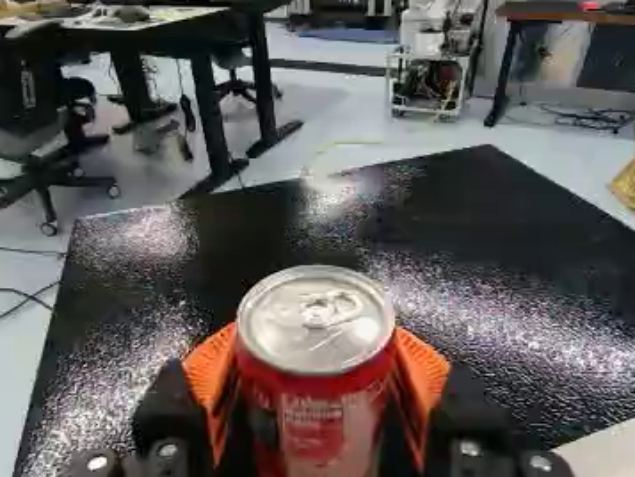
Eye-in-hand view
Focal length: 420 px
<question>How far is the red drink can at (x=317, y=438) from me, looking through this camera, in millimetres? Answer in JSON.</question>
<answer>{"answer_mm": 148}</answer>
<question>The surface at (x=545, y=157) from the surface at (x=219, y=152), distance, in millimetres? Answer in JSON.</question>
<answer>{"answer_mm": 1778}</answer>
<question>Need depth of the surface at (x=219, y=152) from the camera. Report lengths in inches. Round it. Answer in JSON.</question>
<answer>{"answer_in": 83}</answer>
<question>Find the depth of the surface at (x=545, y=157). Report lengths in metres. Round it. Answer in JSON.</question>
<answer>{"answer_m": 2.42}</answer>
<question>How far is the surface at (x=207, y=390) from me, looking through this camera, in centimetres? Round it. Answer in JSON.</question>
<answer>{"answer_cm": 15}</answer>
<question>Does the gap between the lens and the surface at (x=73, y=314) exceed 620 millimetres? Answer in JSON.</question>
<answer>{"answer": false}</answer>
